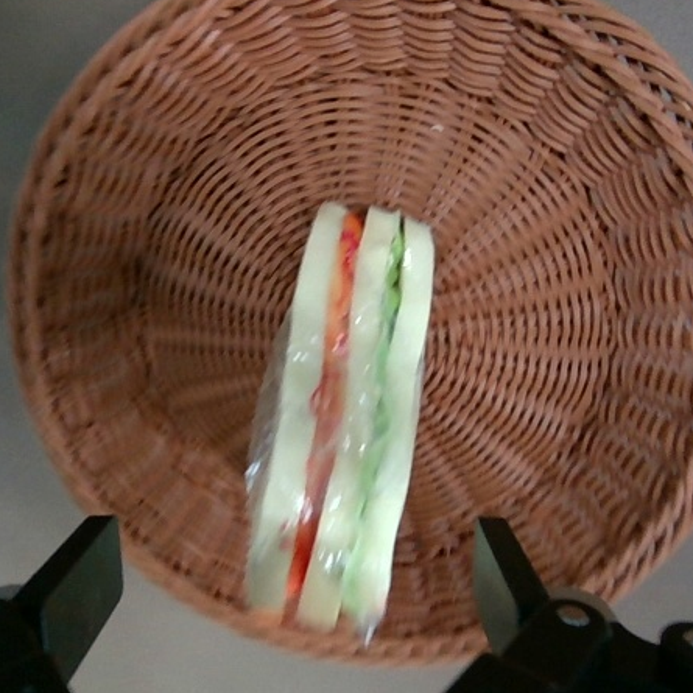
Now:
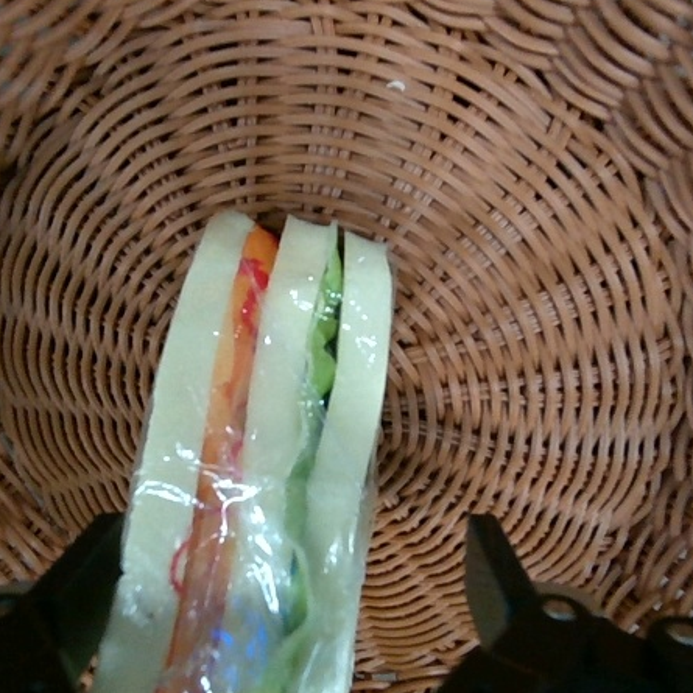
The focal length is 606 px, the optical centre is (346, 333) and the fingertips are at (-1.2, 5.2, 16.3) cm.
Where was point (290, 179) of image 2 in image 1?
[368, 184]
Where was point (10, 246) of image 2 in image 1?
[169, 225]
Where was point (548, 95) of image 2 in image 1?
[531, 137]
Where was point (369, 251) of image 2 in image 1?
[420, 230]
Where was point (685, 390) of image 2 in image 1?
[617, 327]
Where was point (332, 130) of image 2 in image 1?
[396, 154]
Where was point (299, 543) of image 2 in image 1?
[382, 389]
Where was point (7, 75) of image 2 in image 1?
[186, 113]
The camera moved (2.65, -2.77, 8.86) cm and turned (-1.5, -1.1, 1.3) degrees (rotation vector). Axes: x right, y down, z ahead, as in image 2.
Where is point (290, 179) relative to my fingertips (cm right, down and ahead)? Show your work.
Same point in image 1: (368, 184)
Lens distortion: small
Without the rotation = (368, 184) rotated by (1.5, 1.1, -1.3) degrees = (376, 166)
Disparity in x = 376 - 290 = 86 px
Pixels from centre = 376 - 346 = 30 px
Depth = (focal length * move right - pixels from centre * move ahead) / disparity = (606 * 2.65 - 30 * 8.86) / 86 = (1605.9 - 265.8) / 86 = 1340.1 / 86 = 15.6 cm
Right of the camera = (x - centre x) * depth / focal length = (290 - 346) * 15.6 / 606 = -1.4 cm
Down from the camera = (y - centre y) * depth / focal length = (179 - 333) * 15.6 / 606 = -4.0 cm
Offset = (right, down, depth) - fingertips = (-1.4, -4.0, 15.6) - (-1.2, 5.2, 16.3) = (-0.2, -9.2, -0.7) cm
If I closed now, would that point be between the fingertips? no
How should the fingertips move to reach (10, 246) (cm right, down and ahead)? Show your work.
Same point in image 1: (169, 225)
Lens distortion: small
Without the rotation = (169, 225) rotated by (1.5, 1.1, -1.3) degrees = (178, 213)
Disparity in x = 178 - 10 = 168 px
Pixels from centre = 178 - 346 = -168 px
Depth = (focal length * move right - pixels from centre * move ahead) / disparity = (606 * 2.65 - (-168) * 8.86) / 168 = (1605.9 - (-1488.48)) / 168 = 3094.38 / 168 = 18.4 cm
Right of the camera = (x - centre x) * depth / focal length = (10 - 346) * 18.4 / 606 = -10.2 cm
Down from the camera = (y - centre y) * depth / focal length = (246 - 333) * 18.4 / 606 = -2.6 cm
Offset = (right, down, depth) - fingertips = (-10.2, -2.6, 18.4) - (-1.2, 5.2, 16.3) = (-9.0, -7.8, 2.1) cm
If I closed now, would that point be between the fingertips? no
